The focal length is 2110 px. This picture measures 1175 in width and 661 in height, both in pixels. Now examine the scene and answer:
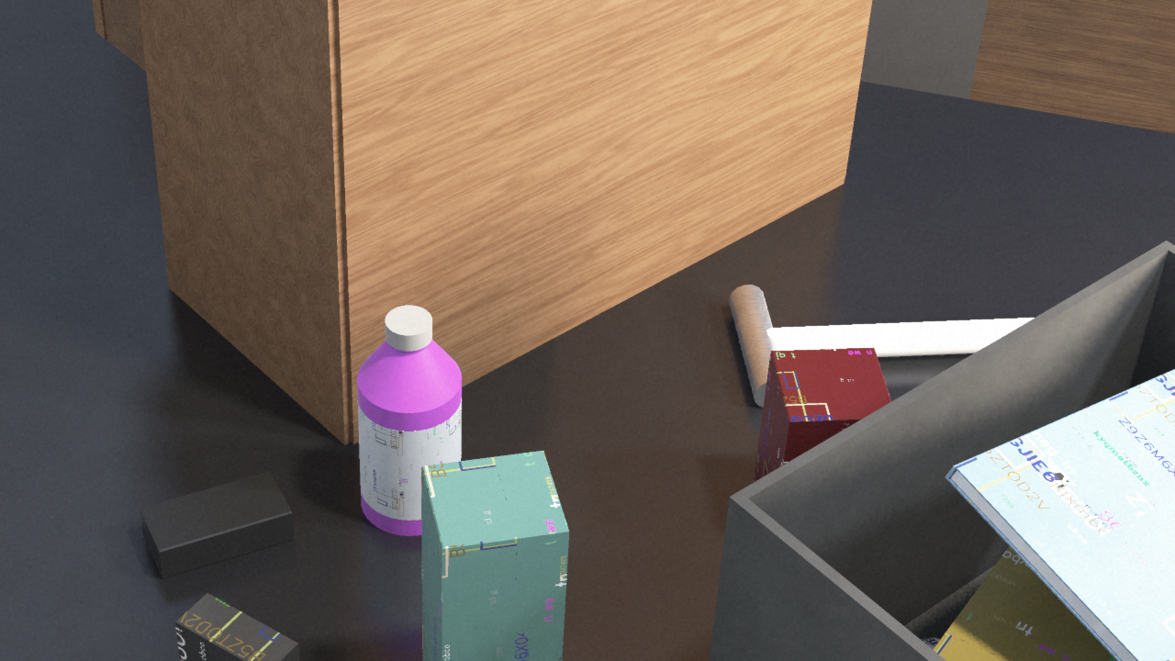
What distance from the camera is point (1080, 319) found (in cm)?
130.5

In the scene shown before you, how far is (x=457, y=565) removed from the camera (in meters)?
1.170

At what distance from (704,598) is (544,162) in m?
0.320

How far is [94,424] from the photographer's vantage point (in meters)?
1.488

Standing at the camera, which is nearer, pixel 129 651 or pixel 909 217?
pixel 129 651

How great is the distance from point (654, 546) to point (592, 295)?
24.2 cm

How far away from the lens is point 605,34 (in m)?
1.438

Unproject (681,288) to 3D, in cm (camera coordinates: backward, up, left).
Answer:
(-163.4, 3.2, -7.3)

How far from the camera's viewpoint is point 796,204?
171.6cm

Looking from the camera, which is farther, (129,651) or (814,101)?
(814,101)

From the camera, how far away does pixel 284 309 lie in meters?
1.469

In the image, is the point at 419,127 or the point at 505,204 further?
the point at 505,204

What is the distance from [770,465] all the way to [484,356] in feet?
0.804

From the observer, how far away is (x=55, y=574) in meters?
1.378

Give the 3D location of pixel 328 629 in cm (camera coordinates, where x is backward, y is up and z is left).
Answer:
(-135.2, -19.1, 16.6)

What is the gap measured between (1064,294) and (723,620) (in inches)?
22.44

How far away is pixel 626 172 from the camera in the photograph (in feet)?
5.039
